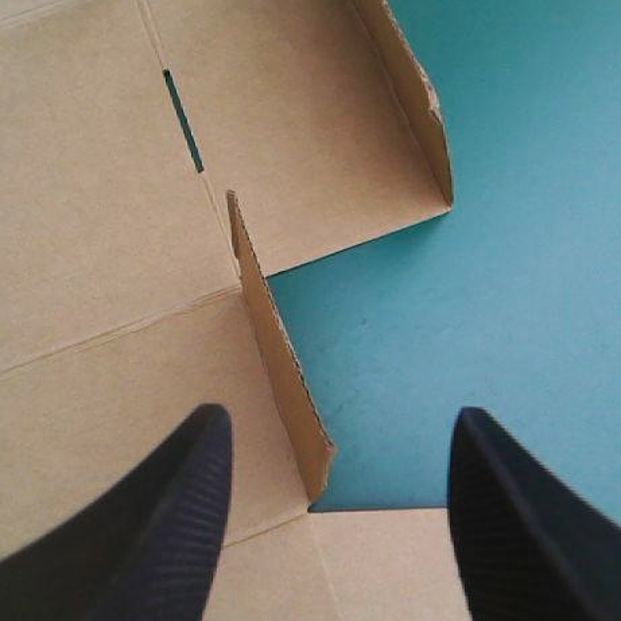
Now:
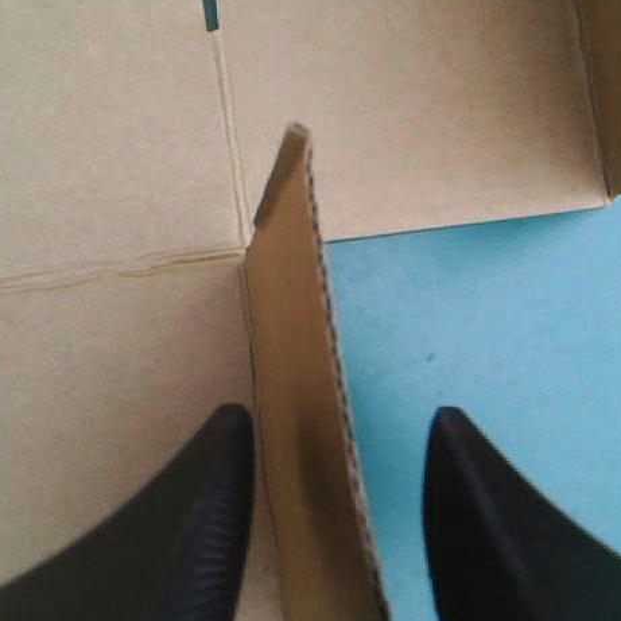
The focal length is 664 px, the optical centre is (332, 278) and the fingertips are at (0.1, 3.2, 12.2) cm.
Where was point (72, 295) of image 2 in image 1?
[150, 332]
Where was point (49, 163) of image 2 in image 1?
[125, 263]
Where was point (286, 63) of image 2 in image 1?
[245, 179]
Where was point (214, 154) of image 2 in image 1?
[215, 236]
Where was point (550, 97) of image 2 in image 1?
[399, 160]
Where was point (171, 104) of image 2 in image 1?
[186, 216]
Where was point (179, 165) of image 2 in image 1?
[196, 247]
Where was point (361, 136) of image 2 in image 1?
[296, 207]
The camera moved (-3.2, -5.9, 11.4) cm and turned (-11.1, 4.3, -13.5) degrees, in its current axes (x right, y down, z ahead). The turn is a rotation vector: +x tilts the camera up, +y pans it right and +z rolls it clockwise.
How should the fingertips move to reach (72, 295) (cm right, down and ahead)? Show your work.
Same point in image 1: (150, 332)
Lens distortion: small
Without the rotation = (150, 332) rotated by (11.1, -4.3, 13.5) degrees = (101, 152)
Shift in y = 152 − 295 = -143 px
Pixels from centre = 152 − 278 = -126 px
Depth = (focal length × move down − pixels from centre × move ahead) / shift = (664 × (-5.9) − (-126) × 11.4) / (-143) = (-3917.6 − (-1436.4)) / (-143) = -2481.2 / (-143) = 17.4 cm
Right of the camera = (x − centre x) × depth / focal length = (72 − 332) × 17.4 / 664 = -6.8 cm
Down from the camera = (y − centre y) × depth / focal length = (295 − 278) × 17.4 / 664 = 0.4 cm
Offset = (right, down, depth) − fingertips = (-6.8, 0.4, 17.4) − (0.1, 3.2, 12.2) = (-6.9, -2.8, 5.2) cm
If I closed now, would that point be between the fingertips? no
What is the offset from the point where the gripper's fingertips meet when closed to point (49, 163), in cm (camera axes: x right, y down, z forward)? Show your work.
Same point in image 1: (125, 263)
Lens distortion: small
Without the rotation = (125, 263) rotated by (11.1, -4.3, 13.5) degrees = (87, 73)
Shift in y = 73 − 163 = -90 px
Pixels from centre = 73 − 278 = -205 px
Depth = (focal length × move down − pixels from centre × move ahead) / shift = (664 × (-5.9) − (-205) × 11.4) / (-90) = (-3917.6 − (-2337)) / (-90) = -1580.6 / (-90) = 17.6 cm
Right of the camera = (x − centre x) × depth / focal length = (49 − 332) × 17.6 / 664 = -7.5 cm
Down from the camera = (y − centre y) × depth / focal length = (163 − 278) × 17.6 / 664 = -3.0 cm
Offset = (right, down, depth) − fingertips = (-7.5, -3.0, 17.6) − (0.1, 3.2, 12.2) = (-7.6, -6.2, 5.4) cm
If I closed now, would that point be between the fingertips? no
